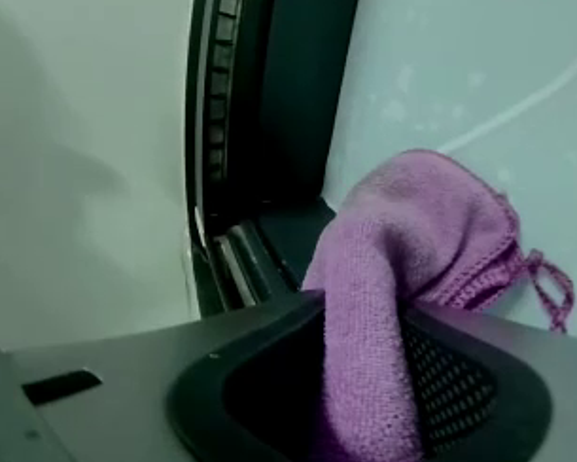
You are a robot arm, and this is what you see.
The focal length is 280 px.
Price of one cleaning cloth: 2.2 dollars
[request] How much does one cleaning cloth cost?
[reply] One cleaning cloth costs 2.2 dollars.
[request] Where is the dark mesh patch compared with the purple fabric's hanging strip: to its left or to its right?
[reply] mostly to its right
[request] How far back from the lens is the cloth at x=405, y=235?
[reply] 0.100 m or so.
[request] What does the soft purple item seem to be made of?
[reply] It seems to be made of a fuzzy, towel-like fabric, perhaps microfiber.
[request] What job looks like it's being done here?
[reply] It looks like a surface is being wiped with a cloth.
